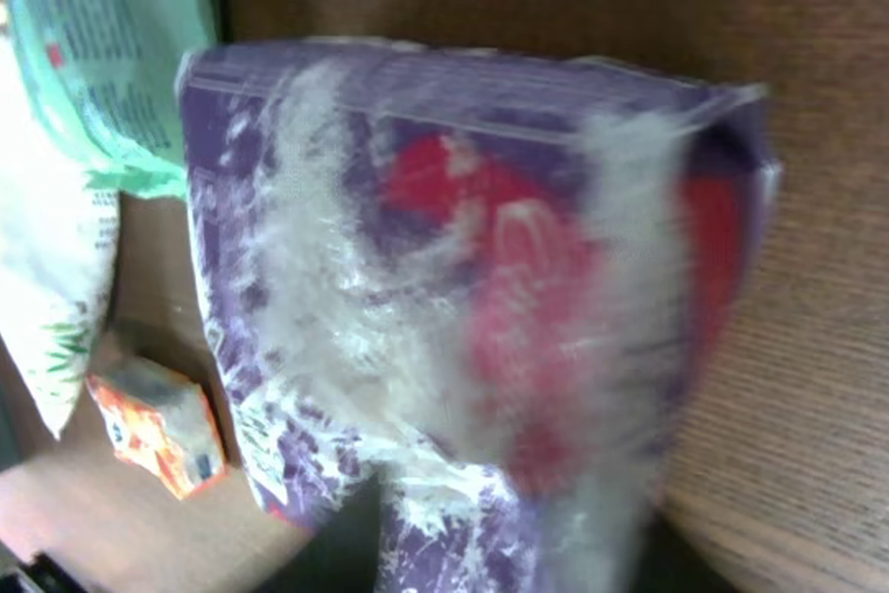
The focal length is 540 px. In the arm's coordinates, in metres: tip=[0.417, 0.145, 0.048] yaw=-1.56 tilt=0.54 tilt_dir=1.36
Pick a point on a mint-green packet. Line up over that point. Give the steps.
Mint-green packet: at (99, 48)
Where the gripper would land: (599, 371)
Offset right in the image ≈ -0.139 m
Offset up in the image ≈ 0.082 m
Image right, in the arm's axes = (cos(yaw), sin(yaw)) = (cos(-1.56), sin(-1.56)) = (0.011, -1.000)
Image up, in the arm's axes = (-sin(yaw), cos(yaw)) = (1.000, 0.011)
Move = offset right × image right + offset up × image up = -0.139 × (0.011, -1.000) + 0.082 × (1.000, 0.011) = (0.080, 0.140) m
New position = tip + move = (0.417, 0.145) + (0.080, 0.140) = (0.497, 0.285) m
Length of the move = √(0.080² + 0.140²) = 0.161 m
Lined up before moving (within 0.02 m)? 0.161 ≥ 0.02, so no
